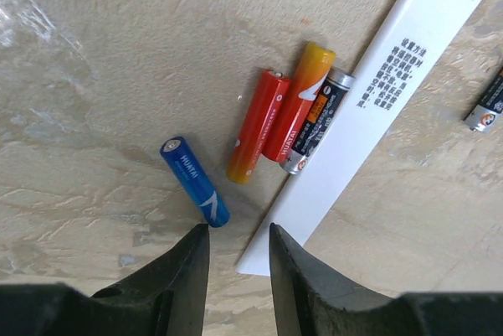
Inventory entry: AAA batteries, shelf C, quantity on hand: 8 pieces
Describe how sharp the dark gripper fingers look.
Slightly blurry
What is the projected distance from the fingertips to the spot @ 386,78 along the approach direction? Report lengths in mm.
28 mm.
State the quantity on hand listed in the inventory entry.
The quantity on hand is 8 pieces.
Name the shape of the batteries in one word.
Cylindrical
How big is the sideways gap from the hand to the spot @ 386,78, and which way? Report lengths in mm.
55 mm to the right.
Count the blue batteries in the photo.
There is one blue battery.
